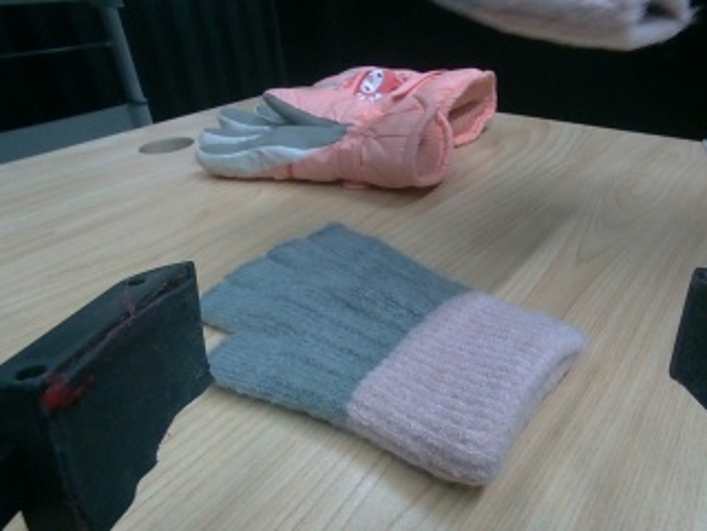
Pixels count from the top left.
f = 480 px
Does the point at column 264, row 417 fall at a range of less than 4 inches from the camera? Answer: no
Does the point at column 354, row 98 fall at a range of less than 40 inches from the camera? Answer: yes
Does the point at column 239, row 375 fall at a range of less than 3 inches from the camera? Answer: no
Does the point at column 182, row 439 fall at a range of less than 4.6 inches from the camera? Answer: no
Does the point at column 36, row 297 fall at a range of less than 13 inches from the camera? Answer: yes
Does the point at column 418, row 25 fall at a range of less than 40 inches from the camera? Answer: yes
